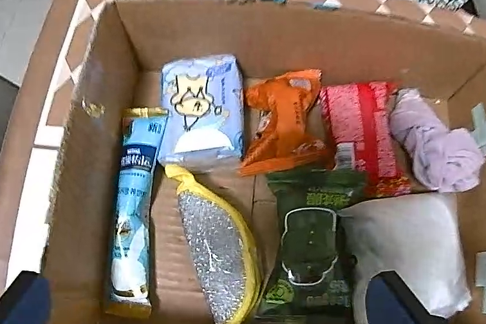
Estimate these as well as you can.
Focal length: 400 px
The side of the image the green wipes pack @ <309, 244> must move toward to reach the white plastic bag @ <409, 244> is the right.
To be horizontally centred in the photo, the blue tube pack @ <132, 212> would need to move right.
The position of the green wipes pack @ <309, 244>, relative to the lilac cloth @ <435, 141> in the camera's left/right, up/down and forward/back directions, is 10.9 centimetres left, 7.5 centimetres down and 0.7 centimetres back.
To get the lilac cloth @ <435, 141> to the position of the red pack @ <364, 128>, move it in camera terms 5.6 centimetres left, 1.0 centimetres up and 2.0 centimetres forward.
